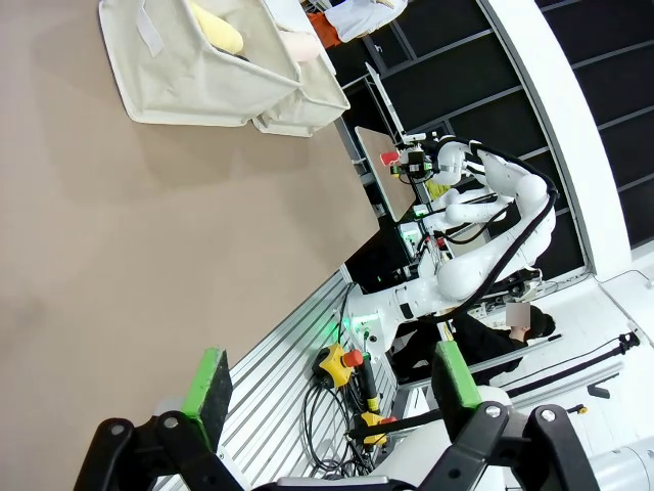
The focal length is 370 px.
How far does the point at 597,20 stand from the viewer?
10.427 feet

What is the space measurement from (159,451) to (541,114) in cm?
498.0

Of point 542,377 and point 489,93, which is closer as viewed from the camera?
point 542,377

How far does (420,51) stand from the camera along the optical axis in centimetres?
404.3

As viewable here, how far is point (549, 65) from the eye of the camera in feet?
11.674

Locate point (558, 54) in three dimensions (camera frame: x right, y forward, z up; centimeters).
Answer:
(288.5, 347.9, 244.1)

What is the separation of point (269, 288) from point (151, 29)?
385 millimetres

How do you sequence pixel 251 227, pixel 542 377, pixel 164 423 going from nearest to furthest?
pixel 164 423, pixel 251 227, pixel 542 377

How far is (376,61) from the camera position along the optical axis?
4222 mm

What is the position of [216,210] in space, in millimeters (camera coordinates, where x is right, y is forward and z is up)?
(-149, 487, 57)

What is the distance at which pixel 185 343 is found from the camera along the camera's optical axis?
1.179 ft

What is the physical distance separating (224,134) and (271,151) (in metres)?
0.145

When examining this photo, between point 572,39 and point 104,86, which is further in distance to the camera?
point 572,39

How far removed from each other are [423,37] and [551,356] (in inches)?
155.50

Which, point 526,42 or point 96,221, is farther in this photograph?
point 526,42

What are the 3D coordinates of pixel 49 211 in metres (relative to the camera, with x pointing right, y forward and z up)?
(-0.244, 0.263, 0.036)

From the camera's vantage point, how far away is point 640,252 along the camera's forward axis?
3.728 metres

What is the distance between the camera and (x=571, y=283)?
4.343 meters

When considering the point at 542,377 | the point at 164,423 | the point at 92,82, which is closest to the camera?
the point at 164,423

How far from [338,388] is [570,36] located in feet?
16.491

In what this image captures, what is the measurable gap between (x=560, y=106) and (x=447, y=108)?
1.479 meters

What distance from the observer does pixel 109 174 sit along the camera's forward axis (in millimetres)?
338

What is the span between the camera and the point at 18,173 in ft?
0.781
